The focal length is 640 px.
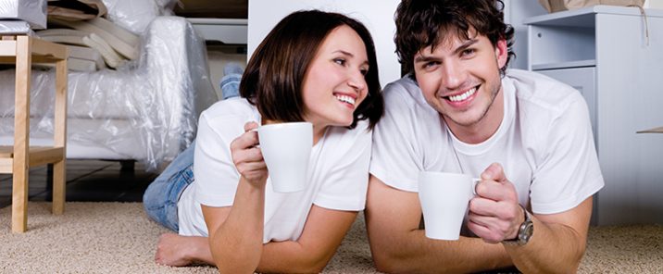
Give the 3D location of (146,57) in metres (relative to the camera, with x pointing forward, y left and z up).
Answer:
(2.14, 0.62, 0.26)

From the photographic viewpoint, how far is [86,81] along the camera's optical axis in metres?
2.08

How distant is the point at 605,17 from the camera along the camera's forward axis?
5.69 feet

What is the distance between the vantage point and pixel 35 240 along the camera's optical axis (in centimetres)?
141

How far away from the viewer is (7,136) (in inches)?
80.4

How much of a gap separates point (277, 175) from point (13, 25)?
1124 millimetres

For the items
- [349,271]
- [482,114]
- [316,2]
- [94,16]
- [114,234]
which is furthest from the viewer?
[94,16]

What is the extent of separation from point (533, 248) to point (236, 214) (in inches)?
15.5

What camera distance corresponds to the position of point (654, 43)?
1807 millimetres

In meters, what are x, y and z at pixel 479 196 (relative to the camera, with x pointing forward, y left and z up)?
(0.70, -0.16, -0.06)

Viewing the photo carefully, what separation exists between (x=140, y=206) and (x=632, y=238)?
1.36 meters

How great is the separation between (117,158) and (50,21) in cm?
54

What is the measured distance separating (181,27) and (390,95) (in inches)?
48.0

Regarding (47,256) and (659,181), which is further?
(659,181)

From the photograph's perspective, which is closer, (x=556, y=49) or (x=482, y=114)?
(x=482, y=114)

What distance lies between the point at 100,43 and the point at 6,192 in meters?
0.65

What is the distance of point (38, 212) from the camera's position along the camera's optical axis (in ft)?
5.87

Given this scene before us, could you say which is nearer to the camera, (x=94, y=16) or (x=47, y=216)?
(x=47, y=216)

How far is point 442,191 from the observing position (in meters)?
0.65

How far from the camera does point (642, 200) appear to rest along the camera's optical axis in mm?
1805

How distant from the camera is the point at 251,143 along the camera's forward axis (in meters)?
0.75

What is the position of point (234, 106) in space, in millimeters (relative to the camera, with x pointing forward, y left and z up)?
(1042, 158, 49)

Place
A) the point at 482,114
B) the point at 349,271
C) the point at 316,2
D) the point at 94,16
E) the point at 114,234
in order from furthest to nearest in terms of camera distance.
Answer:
1. the point at 94,16
2. the point at 316,2
3. the point at 114,234
4. the point at 349,271
5. the point at 482,114
